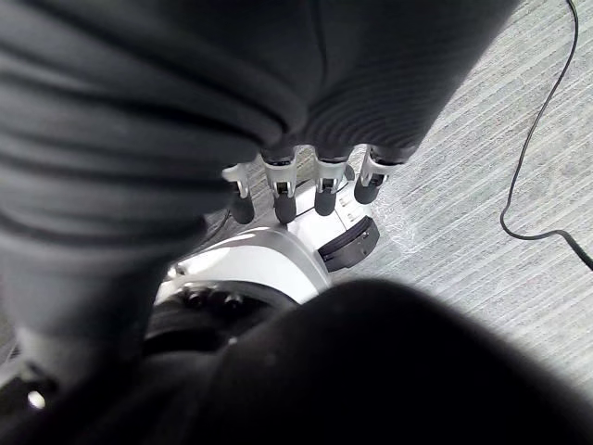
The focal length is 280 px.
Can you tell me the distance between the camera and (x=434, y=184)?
2.027 ft

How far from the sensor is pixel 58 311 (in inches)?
2.41

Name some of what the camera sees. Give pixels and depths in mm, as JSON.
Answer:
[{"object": "grey floor", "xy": [482, 213], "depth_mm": 627}]

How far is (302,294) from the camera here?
0.183 m

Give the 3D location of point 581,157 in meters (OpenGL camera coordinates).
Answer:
(0.633, 0.167, -0.593)

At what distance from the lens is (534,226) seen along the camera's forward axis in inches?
24.59

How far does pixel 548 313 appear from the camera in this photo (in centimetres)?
67.4

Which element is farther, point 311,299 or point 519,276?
point 519,276

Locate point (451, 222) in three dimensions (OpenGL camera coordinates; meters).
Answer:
(0.368, 0.027, -0.634)

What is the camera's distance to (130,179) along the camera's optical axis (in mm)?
41

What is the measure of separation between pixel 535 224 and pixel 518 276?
0.414 ft

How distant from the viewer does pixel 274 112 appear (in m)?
0.065

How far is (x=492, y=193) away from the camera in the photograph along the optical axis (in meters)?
0.617

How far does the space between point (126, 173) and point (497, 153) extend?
0.748 meters

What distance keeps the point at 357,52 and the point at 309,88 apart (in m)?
0.012

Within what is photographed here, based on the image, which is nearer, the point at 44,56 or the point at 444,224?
the point at 44,56

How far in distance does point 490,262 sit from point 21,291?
79.4 cm

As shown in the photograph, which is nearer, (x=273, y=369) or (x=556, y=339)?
(x=273, y=369)
